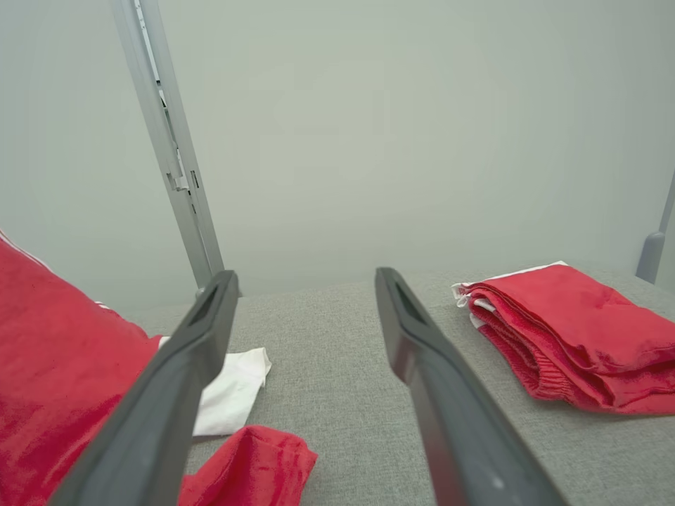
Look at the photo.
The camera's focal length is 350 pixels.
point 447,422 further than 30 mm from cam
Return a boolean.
true

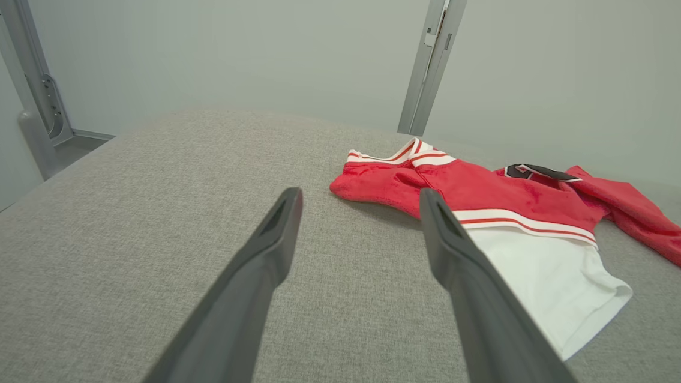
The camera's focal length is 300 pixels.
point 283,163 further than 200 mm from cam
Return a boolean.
true

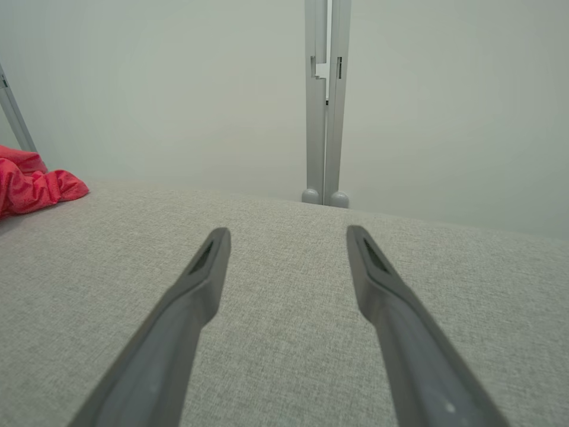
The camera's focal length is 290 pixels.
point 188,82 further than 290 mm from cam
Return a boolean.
true

